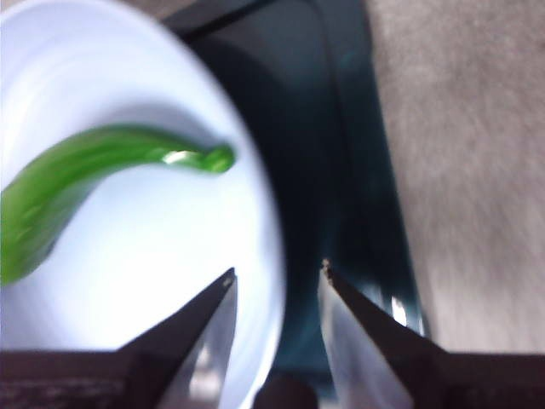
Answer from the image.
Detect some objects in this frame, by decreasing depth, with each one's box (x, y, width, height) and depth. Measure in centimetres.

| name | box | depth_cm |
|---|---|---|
| white bowl | [0, 0, 285, 408] | 18.4 |
| green chili pepper | [0, 125, 234, 160] | 17.2 |
| black tray | [164, 0, 259, 385] | 13.9 |

